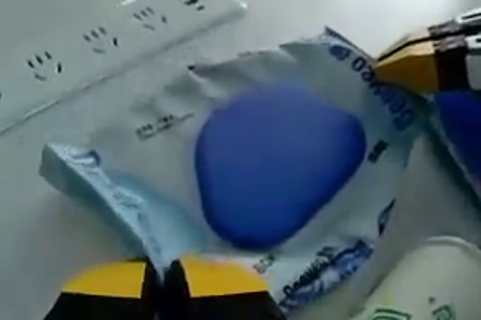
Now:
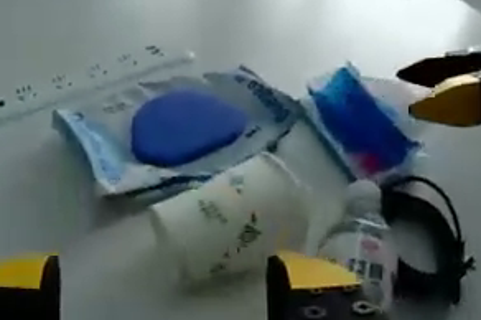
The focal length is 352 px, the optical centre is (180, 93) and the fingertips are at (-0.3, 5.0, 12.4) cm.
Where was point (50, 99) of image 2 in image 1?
[30, 104]
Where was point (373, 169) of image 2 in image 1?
out of view
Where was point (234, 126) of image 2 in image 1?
[353, 144]
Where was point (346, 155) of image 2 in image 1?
[472, 177]
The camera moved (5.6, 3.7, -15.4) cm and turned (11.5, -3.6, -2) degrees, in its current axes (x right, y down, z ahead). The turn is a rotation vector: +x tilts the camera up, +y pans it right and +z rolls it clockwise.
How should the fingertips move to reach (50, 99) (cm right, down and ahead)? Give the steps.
In image 1: (30, 104)
Lens distortion: large, but it mostly cancels out here
Corrected for the turn = (30, 104) rotated by (-11.5, 3.6, 2) degrees = (51, 170)
Disparity in y = 170 − 99 = 71 px
Pixels from centre = 170 − 93 = 77 px
Depth = (focal length × move down − pixels from centre × move ahead) / disparity = (352 × 3.7 − 77 × (-15.4)) / 71 = (1302.4 − (-1185.8)) / 71 = 2488.2 / 71 = 35.0 cm
Right of the camera ≈ -13.6 cm
Down from the camera ≈ 0.6 cm
Offset = (right, down, depth) − fingertips = (-13.6, 0.6, 35.0) − (-0.3, 5.0, 12.4) = (-13.3, -4.4, 22.6) cm
Would the fingertips close on that exact spot? no
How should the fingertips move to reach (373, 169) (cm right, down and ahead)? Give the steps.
In image 1: out of view, so can't triangulate
Depth by eye ≈ 28.4 cm
Right of the camera ≈ 17.8 cm
Down from the camera ≈ 6.9 cm
Offset = (right, down, depth) − fingertips = (17.8, 6.9, 28.4) − (-0.3, 5.0, 12.4) = (18.1, 1.9, 16.0) cm
Would the fingertips close on that exact spot? no
